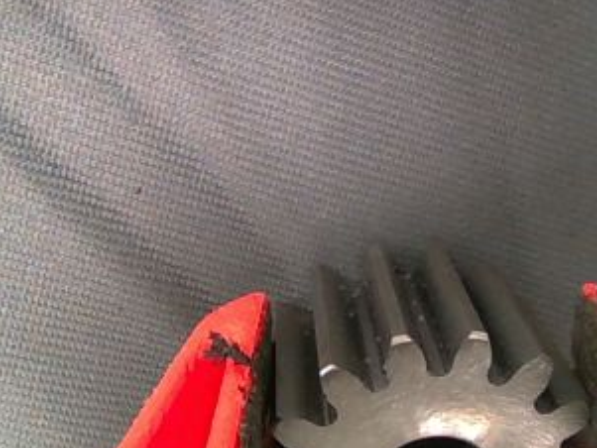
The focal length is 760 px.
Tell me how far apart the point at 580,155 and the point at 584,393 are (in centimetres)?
3.6

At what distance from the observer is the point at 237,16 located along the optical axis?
9.5cm

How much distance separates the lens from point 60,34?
0.095 meters

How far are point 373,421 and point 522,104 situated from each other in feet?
0.155

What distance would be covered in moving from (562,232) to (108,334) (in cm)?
6.6

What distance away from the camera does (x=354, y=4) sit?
96 millimetres

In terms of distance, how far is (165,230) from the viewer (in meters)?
0.107

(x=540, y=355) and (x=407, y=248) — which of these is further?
(x=407, y=248)

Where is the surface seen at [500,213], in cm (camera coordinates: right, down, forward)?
(2.9, -0.2, 10.9)

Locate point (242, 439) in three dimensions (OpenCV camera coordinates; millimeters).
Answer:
(-5, 20, 76)

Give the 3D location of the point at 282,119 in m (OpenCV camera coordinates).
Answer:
(-0.002, -0.014, 0.101)

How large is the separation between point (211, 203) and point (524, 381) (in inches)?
1.84

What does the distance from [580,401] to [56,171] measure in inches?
2.75

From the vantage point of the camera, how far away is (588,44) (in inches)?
3.91

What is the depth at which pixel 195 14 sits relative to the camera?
0.095 m

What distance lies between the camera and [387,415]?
8.4 centimetres

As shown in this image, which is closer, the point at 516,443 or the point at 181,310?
the point at 516,443

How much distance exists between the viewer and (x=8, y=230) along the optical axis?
10.5cm

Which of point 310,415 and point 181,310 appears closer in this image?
point 310,415

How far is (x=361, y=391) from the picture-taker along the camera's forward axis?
0.083m
